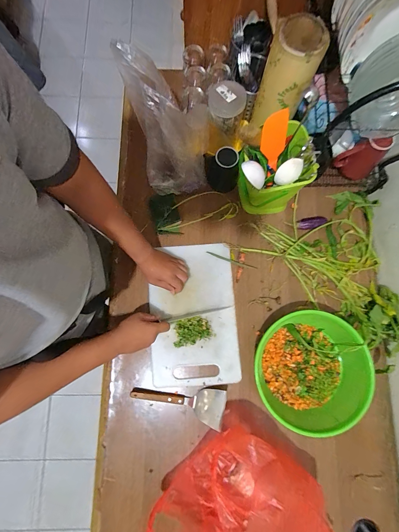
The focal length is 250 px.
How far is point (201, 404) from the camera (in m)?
0.611
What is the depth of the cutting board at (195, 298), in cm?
67.7
